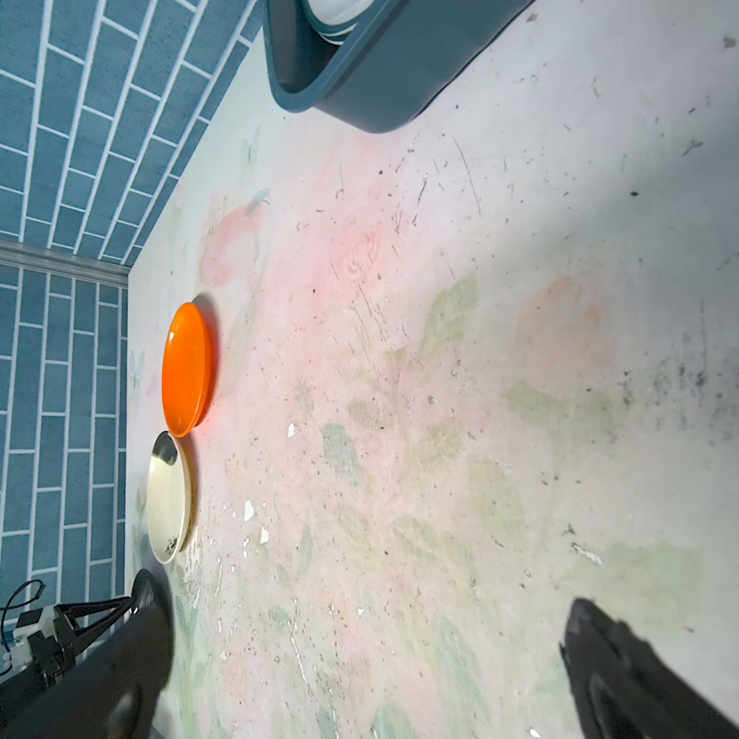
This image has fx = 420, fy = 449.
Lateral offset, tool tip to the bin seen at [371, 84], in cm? 1.1 centimeters to the right
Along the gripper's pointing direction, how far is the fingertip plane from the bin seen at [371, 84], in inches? about 7.6 inches
